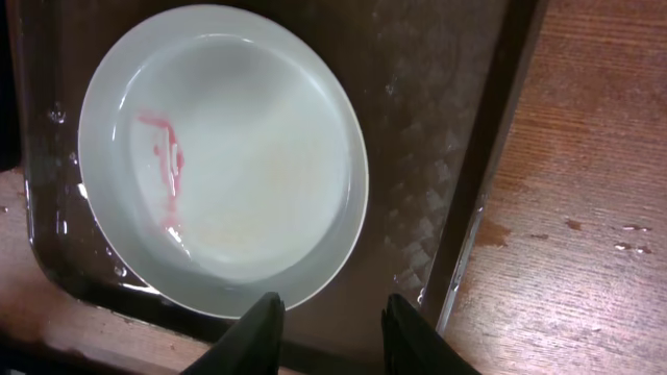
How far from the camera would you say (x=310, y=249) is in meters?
0.221

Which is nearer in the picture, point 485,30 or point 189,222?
point 485,30

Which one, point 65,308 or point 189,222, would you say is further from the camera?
point 65,308

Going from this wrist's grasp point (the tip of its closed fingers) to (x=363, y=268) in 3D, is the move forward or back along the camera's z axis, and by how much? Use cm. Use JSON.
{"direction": "forward", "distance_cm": 12.4}

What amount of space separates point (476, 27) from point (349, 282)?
0.549 ft

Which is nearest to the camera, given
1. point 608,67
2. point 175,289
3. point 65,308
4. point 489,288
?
point 608,67

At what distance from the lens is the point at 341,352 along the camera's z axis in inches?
9.28

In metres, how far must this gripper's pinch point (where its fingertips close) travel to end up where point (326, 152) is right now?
0.125

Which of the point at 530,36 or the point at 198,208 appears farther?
the point at 198,208

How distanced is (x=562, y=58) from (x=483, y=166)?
66mm

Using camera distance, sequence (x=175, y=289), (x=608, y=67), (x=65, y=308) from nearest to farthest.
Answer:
1. (x=608, y=67)
2. (x=175, y=289)
3. (x=65, y=308)

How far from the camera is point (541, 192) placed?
7.36 inches

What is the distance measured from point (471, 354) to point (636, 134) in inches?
6.17

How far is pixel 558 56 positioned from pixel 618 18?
29 mm

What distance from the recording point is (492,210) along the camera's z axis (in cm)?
19.5

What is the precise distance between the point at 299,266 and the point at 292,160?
0.228 feet

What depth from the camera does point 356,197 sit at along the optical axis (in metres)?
0.206

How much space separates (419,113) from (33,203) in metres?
0.285

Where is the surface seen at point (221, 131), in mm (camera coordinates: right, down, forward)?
(-71, -35, 219)

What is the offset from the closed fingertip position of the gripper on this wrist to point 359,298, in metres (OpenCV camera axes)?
(0.019, 0.040, 0.129)

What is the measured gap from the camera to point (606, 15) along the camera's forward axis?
165 mm

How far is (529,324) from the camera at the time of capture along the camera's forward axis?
20.4 centimetres

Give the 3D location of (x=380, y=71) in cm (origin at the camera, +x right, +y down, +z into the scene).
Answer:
(2.9, -6.5, 19.1)

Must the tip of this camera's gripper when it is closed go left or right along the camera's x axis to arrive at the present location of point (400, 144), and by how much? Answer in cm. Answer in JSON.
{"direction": "right", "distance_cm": 4.1}

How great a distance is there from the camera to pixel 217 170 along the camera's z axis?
0.739ft

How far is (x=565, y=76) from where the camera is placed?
17.3 centimetres

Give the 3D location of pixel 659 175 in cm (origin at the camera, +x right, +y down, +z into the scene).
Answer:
(17.0, -0.6, 17.4)
